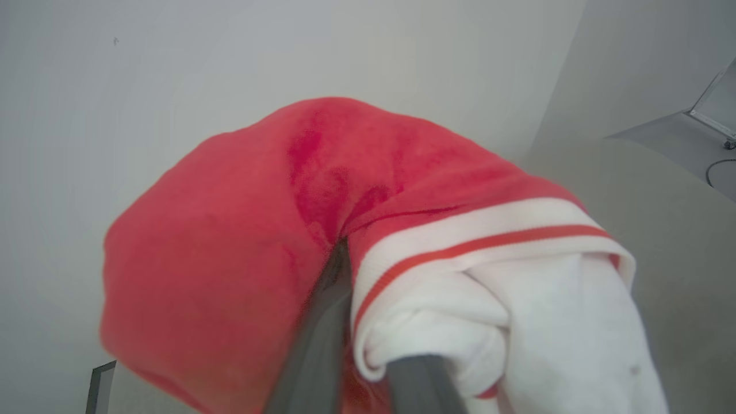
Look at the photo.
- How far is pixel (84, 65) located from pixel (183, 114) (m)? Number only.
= 0.11
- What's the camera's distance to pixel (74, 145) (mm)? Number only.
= 359
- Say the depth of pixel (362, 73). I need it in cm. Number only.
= 45
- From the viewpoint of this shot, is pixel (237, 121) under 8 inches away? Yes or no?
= no
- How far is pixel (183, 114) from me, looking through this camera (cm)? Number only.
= 39
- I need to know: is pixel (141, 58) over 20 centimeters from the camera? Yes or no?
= yes
